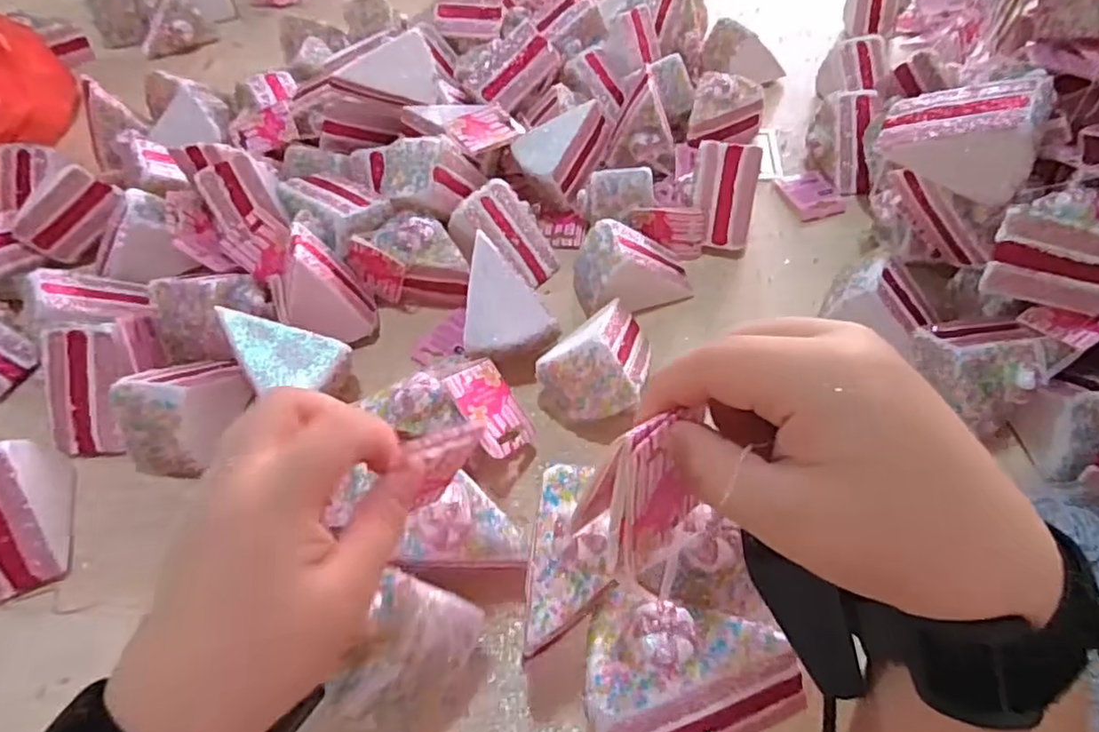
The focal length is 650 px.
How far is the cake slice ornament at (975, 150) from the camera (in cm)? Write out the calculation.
Edges: (875, 142), (1041, 142)
Real span ≈ 10.4 cm
Span in the image = 1041 - 875 = 166 px
Depth = focal length · real span / span in the image = 650 · 10.4 / 166 = 40.7 cm
